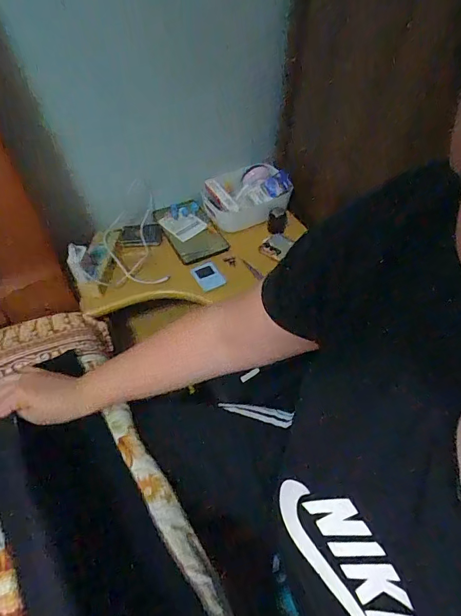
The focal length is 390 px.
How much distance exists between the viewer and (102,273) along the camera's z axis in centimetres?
81.2

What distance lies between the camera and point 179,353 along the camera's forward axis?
18.37 inches

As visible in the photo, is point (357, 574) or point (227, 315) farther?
point (227, 315)

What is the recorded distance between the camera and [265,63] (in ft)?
2.711

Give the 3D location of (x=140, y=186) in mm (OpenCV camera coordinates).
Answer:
(-201, -272, 883)

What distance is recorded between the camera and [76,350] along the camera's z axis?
697 mm

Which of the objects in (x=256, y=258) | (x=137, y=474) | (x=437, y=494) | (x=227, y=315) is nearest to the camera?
(x=437, y=494)

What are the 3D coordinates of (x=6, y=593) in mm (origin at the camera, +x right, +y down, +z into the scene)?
(-274, 349, 482)

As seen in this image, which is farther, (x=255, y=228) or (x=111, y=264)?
(x=255, y=228)

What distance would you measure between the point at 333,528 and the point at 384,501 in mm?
43

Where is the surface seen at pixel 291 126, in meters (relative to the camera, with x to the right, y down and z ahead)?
(0.140, -0.415, 0.901)

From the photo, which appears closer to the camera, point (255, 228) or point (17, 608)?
point (17, 608)

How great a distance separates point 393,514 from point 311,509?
58mm

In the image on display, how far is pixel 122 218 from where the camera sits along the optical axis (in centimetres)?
94.4

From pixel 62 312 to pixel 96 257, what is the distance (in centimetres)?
14.3

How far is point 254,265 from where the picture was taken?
0.929 metres

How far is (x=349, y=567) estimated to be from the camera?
263 millimetres

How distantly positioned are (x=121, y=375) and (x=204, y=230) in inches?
21.87

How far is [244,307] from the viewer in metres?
0.433

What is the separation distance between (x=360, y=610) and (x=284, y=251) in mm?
753

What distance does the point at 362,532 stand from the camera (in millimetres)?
260

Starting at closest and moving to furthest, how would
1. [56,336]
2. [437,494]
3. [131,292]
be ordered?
[437,494]
[56,336]
[131,292]

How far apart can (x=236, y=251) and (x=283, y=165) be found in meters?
0.251
